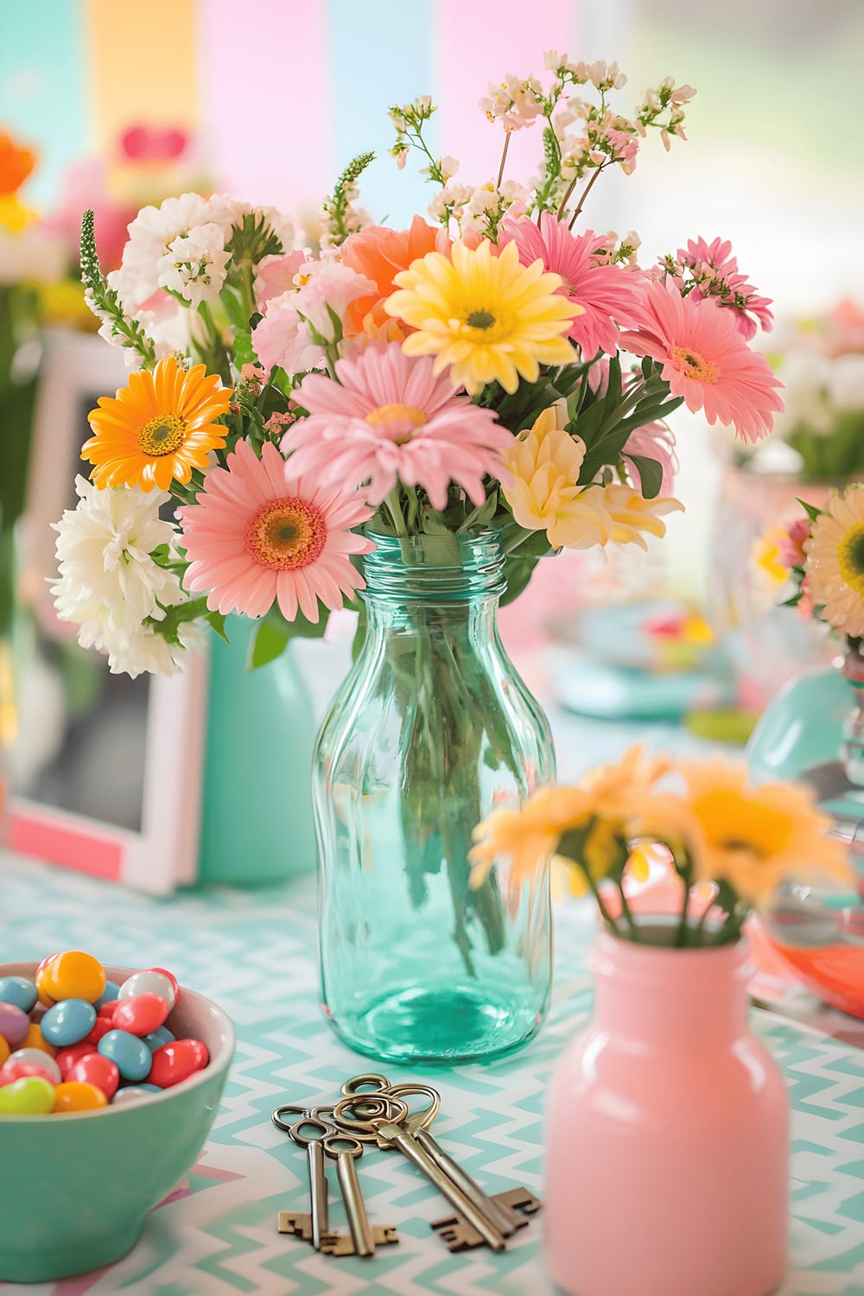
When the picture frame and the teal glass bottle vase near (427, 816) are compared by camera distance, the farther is the picture frame.
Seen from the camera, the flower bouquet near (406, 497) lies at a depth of 29.6 inches.
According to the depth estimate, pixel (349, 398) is 26.9 inches from the camera.
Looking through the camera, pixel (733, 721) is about 49.0 inches away.
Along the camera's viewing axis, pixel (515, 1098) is 30.5 inches out.
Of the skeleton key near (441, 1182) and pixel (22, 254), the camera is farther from pixel (22, 254).
